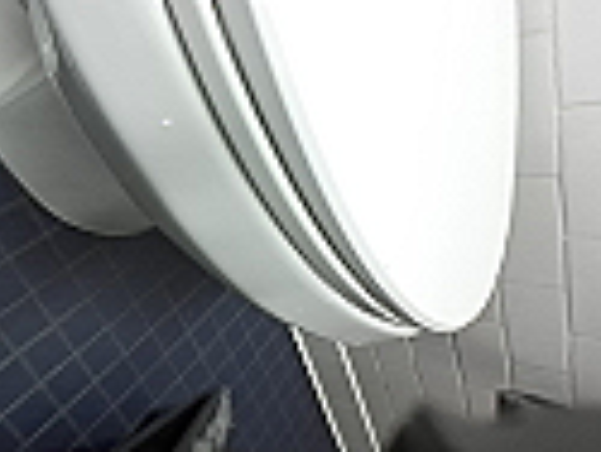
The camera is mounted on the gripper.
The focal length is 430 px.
Depth of the surface at [16, 353] from the viewer? Report lengths in inches.
19.8 inches.
Could you estimate how far the surface at [266, 391] is from the camera? Report lengths in inches.
33.8 inches.
Using depth, how far is the dark blue small-tiled floor at [2, 339] from the surface at [16, 353]? Report lengths in inches.
1.0 inches.
Can you measure the surface at [266, 391] to the surface at [79, 228]? Report lengths in inches.
19.7 inches.
Give the depth of the surface at [117, 242] relative to the camera. Report lengths in inches.
24.0 inches.
Give me the range from the camera to the surface at [180, 305]. Report lengths in inches.
27.5 inches.
